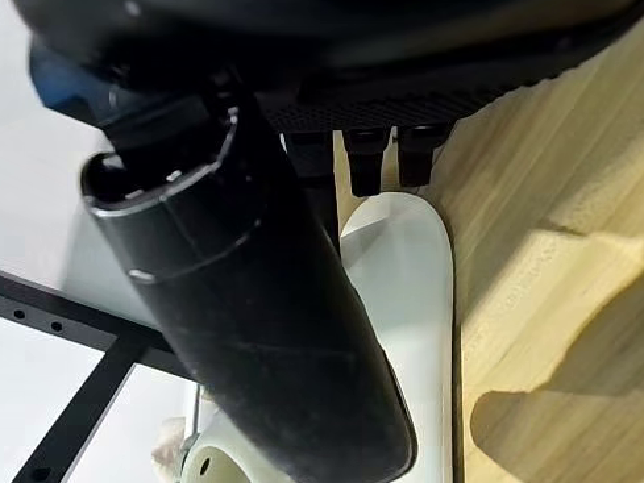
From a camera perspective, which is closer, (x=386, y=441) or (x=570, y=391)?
(x=386, y=441)

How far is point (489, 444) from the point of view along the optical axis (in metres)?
0.153

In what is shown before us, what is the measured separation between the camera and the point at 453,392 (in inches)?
7.03

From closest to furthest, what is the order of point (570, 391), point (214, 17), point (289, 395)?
point (214, 17)
point (289, 395)
point (570, 391)

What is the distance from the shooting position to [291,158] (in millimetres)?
131

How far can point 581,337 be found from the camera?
0.454 ft

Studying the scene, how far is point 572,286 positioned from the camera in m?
0.148

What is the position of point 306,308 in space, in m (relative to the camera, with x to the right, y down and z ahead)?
(-0.002, 0.010, 0.060)

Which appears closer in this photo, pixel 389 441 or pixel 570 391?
pixel 389 441

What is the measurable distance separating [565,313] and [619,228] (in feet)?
0.114

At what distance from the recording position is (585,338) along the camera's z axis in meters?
0.137

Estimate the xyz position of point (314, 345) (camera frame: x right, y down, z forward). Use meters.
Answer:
(-0.001, 0.016, 0.062)

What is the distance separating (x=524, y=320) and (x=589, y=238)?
39mm

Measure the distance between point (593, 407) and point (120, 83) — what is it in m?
0.152

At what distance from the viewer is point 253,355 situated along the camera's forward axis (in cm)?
6.1

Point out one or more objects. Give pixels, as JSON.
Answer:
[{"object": "white slipper", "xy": [407, 294]}]

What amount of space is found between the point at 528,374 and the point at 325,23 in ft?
0.490

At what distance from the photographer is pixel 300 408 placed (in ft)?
0.221
